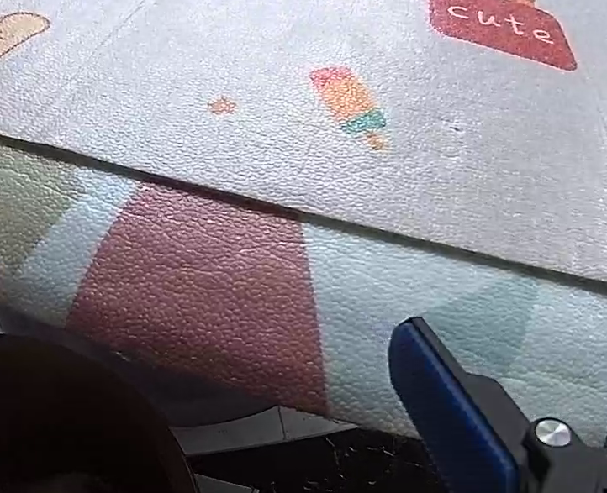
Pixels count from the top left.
Say the depth of pixel (20, 110). Use m. Digits only.
=> 0.192
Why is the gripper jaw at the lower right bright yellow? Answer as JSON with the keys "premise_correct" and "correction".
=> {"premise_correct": false, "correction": "The gripper jaw is blue and black, not bright yellow."}
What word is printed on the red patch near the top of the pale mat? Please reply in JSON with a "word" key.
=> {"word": "cute"}
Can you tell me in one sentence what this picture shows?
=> A pale, textured mat with small cartoon prints lies over another surface with large coloured shapes, with a blue and black gripper jaw at the lower right and a dark rounded object at the lower left.
Looking at this photo, what's the depth of pixel (590, 147) (m)? Digits only.
=> 0.214
From this vantage point, how far off is the point at pixel (268, 49) (m)? Digits only.
=> 0.232
If I'm looking through this camera, how far away is pixel (129, 35) (m)? Digits only.
=> 0.231
